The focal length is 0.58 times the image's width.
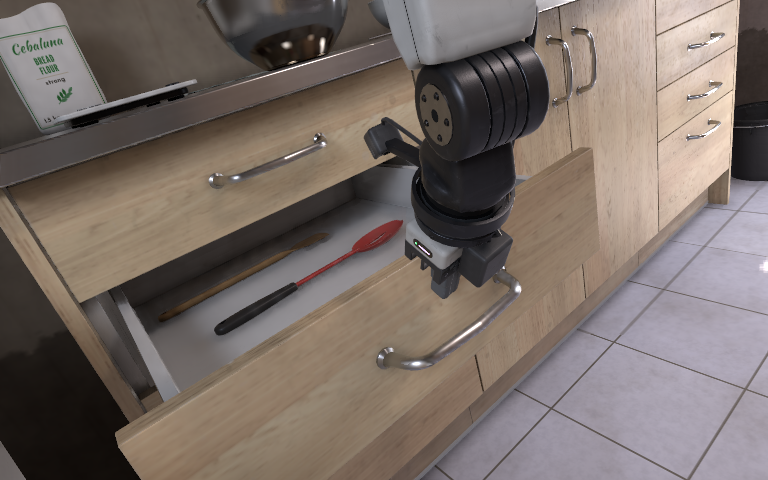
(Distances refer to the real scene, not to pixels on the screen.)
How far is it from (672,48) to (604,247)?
58.8 centimetres

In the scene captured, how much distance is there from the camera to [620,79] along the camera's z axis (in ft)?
3.697

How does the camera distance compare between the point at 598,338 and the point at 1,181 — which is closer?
the point at 1,181

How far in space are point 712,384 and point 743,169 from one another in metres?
1.249

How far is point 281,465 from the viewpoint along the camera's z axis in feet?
1.189

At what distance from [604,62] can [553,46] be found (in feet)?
0.684

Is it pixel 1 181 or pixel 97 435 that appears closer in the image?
pixel 1 181

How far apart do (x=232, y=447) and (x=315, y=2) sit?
62.4 centimetres

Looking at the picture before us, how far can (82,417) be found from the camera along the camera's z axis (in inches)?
41.99

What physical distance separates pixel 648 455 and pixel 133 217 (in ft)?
3.472

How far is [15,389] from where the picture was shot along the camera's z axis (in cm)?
97.9

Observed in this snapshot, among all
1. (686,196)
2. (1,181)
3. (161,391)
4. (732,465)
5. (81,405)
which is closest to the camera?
(161,391)

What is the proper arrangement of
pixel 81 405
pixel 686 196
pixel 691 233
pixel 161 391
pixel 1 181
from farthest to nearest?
pixel 691 233 → pixel 686 196 → pixel 81 405 → pixel 1 181 → pixel 161 391

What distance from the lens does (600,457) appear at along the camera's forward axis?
3.194 feet

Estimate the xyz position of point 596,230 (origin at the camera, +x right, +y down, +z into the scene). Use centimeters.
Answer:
(27.8, -1.2, 59.4)

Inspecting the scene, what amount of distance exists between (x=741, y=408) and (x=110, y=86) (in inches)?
60.61

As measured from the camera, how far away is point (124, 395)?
565mm

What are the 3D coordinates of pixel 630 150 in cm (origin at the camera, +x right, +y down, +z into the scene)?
(66.3, -24.1, 122.2)

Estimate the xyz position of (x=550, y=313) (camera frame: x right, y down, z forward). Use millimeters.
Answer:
(413, 182, 1127)

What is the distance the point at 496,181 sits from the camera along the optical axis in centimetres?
27.7

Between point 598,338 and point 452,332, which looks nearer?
point 452,332

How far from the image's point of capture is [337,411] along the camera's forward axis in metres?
0.387

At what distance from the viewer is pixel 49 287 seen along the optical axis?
498 mm
